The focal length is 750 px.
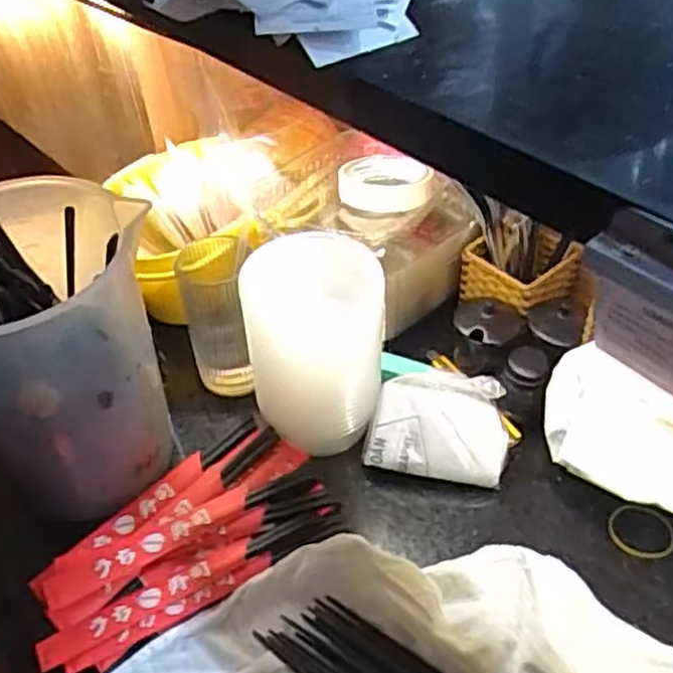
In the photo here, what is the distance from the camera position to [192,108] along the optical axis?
2.696 feet

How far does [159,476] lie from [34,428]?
0.471ft

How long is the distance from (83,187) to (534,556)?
17.31 inches

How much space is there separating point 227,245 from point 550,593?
393 mm

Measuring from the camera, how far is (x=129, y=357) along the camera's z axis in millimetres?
560

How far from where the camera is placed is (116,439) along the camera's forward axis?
579mm

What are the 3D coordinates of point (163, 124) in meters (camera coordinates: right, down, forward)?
(-0.201, -0.247, 0.860)

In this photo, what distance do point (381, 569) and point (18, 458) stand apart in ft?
0.93

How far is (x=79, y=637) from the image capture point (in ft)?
1.82

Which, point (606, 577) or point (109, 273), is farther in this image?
point (606, 577)

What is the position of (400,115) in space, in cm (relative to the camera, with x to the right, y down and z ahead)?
(3.8, -12.9, 43.3)

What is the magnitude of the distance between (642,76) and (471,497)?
40.5 centimetres

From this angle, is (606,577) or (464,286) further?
(464,286)

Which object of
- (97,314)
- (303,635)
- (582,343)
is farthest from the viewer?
(582,343)

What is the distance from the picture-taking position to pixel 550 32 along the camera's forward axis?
24.74 inches

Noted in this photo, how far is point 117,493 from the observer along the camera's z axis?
628 millimetres

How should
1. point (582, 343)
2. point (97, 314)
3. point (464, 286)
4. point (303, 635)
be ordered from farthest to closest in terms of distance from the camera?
1. point (464, 286)
2. point (582, 343)
3. point (303, 635)
4. point (97, 314)

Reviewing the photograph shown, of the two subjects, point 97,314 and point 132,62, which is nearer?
point 97,314

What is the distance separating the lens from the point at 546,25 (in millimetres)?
622

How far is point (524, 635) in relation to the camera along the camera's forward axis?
1.822 ft

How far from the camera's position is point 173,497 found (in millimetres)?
632

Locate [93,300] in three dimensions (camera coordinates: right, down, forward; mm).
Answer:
(-162, -24, 498)

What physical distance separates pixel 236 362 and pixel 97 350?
19.8 cm
